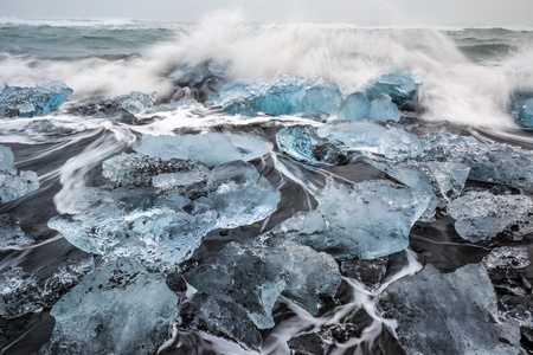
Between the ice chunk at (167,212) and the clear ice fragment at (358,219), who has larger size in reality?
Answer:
ice chunk
